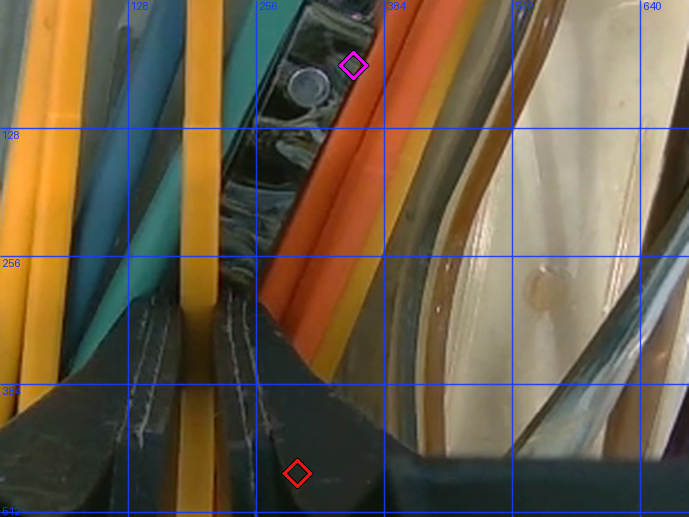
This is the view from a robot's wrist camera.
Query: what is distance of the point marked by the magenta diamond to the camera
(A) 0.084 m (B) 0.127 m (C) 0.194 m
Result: (B)
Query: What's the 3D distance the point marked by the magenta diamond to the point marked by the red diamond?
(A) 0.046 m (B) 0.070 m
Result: (B)
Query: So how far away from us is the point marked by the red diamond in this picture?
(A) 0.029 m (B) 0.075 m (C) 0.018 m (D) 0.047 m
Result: (B)
